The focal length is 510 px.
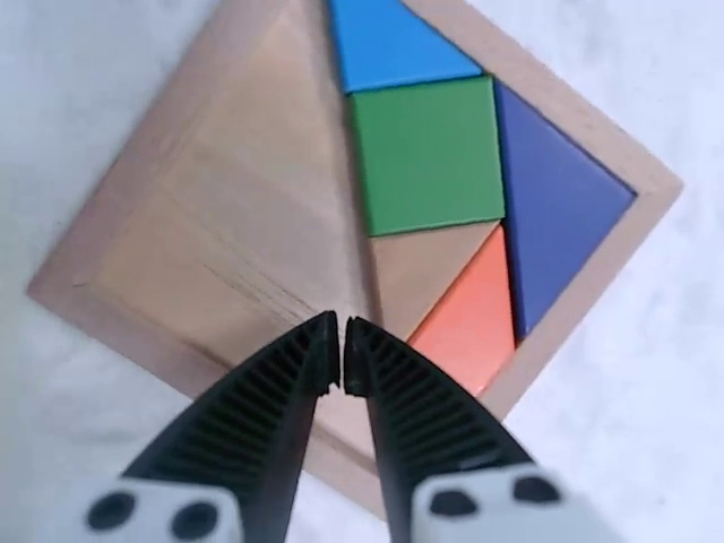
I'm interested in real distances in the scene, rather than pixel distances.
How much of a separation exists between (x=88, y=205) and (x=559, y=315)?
124 mm

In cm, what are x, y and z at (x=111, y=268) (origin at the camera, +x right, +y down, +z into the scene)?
(-6.8, -0.1, 13.2)

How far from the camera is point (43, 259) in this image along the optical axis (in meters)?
0.133

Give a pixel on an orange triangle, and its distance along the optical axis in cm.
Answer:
(475, 322), 13.2 cm

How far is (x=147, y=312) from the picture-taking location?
13.4cm

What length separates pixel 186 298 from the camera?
134 millimetres

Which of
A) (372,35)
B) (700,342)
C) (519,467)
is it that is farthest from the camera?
(700,342)

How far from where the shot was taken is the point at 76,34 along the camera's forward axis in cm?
12.8

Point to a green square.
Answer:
(429, 154)

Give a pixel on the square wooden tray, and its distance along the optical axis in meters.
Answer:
(215,226), 0.133 meters

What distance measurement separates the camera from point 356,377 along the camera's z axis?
0.117m

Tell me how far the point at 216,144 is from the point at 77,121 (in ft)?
0.117

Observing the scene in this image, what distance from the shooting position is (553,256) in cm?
13.1

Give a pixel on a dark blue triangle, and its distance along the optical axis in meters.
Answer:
(556, 215), 0.130 meters

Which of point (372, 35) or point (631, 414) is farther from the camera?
point (631, 414)

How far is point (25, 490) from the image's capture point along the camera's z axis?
13.9cm

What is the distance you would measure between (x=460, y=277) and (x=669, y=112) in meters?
0.073

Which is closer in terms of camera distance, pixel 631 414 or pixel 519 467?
pixel 519 467

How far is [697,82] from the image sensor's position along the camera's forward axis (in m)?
0.138

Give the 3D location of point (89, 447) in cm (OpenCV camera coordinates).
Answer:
(-7.7, 4.8, 13.9)

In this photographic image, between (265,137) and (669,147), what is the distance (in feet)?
0.357
